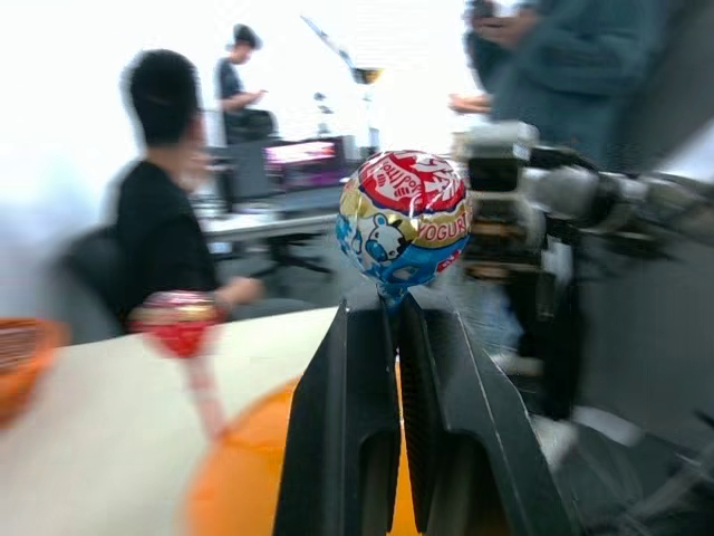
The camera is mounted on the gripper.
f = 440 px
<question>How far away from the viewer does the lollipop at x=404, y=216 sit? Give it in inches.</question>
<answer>3.0 in</answer>
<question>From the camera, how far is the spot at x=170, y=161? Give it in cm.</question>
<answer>101.2 cm</answer>
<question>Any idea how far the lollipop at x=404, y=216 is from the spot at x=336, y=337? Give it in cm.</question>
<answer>2.4 cm</answer>
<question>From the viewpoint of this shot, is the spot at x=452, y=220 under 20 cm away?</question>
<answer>yes</answer>
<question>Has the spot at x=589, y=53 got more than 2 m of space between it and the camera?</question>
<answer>no</answer>
